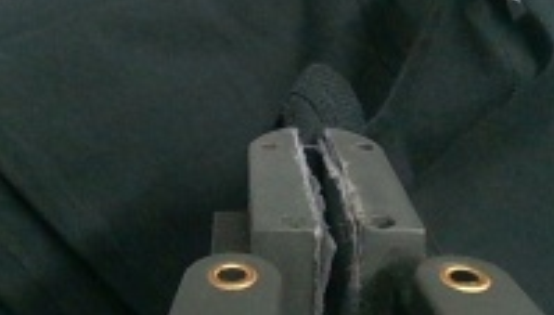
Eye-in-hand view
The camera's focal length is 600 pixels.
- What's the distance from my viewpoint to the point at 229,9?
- 251 mm
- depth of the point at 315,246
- 82 mm
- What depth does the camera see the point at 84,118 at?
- 203 mm
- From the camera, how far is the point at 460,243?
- 221 mm
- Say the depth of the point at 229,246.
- 90 mm
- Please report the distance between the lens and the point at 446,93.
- 222 mm
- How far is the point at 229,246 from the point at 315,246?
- 15 mm
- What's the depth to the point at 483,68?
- 224 mm
